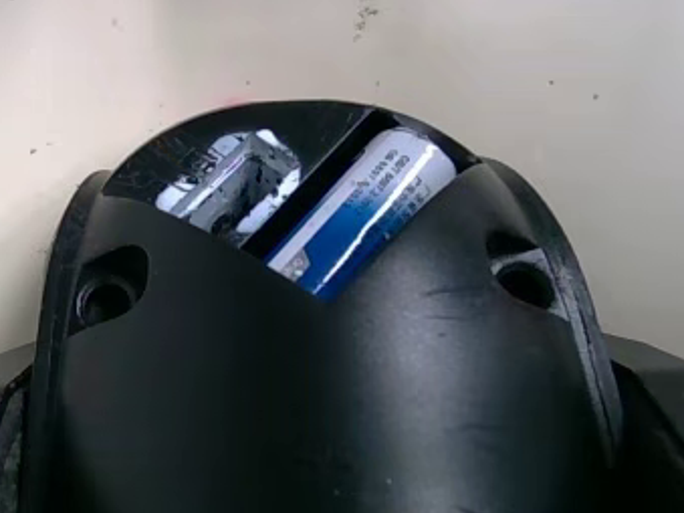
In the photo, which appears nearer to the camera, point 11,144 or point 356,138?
point 356,138

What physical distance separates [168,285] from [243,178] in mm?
17

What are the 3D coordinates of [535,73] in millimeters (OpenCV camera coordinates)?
(31, -29, 134)

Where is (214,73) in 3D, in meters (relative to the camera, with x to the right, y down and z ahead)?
(-0.021, -0.030, 0.129)

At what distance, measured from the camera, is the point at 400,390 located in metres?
0.078

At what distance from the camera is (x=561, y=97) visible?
13.2 cm

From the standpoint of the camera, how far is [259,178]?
0.302 feet

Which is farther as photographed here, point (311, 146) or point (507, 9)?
point (507, 9)

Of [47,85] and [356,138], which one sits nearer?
[356,138]

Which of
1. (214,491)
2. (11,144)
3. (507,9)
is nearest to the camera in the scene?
(214,491)

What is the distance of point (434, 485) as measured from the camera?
74 mm

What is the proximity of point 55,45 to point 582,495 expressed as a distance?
0.347ft

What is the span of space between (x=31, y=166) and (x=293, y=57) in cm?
4.6

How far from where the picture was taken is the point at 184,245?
0.279ft

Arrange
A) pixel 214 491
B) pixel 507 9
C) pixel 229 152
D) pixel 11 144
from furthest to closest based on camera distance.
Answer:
1. pixel 507 9
2. pixel 11 144
3. pixel 229 152
4. pixel 214 491

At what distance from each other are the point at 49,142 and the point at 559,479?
0.088 metres

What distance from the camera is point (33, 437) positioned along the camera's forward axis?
2.90 inches

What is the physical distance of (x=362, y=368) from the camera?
0.078m

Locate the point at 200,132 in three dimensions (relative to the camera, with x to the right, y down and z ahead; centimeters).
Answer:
(-1.8, -1.5, 9.7)

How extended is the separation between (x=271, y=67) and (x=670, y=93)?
6.4cm

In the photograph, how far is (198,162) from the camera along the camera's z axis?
0.094 metres

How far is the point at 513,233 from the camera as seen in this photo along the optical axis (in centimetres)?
9.3

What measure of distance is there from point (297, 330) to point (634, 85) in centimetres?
8.2
